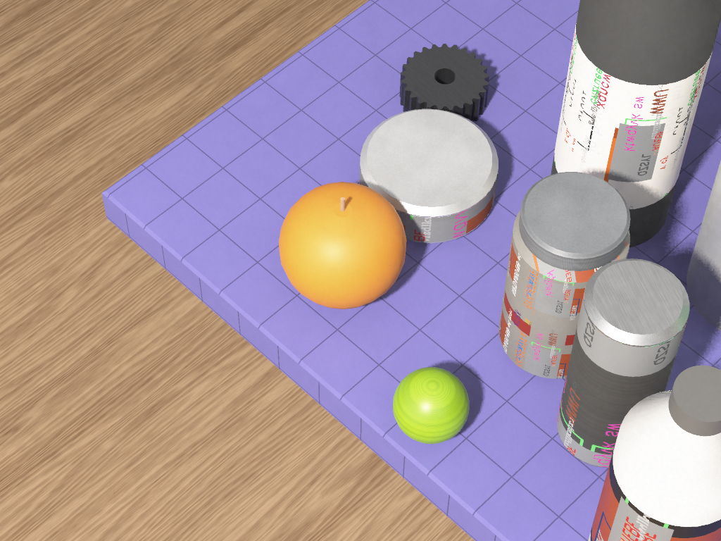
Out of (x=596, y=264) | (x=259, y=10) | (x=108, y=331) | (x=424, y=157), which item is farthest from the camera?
(x=259, y=10)

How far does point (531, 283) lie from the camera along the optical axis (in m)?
0.866

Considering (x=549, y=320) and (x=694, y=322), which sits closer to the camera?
(x=549, y=320)

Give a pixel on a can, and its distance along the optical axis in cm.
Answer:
[432, 172], 98.0 cm

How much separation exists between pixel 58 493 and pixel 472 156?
3.627ft

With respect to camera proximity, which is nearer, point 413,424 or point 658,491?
point 658,491

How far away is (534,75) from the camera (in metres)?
1.073

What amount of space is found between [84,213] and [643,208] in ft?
4.415

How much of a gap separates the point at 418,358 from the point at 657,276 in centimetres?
18.0

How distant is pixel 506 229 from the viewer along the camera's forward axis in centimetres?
99.9

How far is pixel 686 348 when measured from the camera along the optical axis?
95.0 centimetres

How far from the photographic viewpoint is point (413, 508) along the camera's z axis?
193.9cm

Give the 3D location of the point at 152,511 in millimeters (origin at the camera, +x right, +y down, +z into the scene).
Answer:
(-249, 288, 1934)

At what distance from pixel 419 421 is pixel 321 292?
0.099 meters

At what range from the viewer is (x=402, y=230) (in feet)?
3.074

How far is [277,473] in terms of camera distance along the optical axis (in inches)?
77.35

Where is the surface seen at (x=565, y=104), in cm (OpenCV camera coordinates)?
(11.8, -9.6, 93.4)

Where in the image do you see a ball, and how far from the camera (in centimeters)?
(431, 405), 88.0 centimeters

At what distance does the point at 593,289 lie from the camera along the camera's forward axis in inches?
31.91
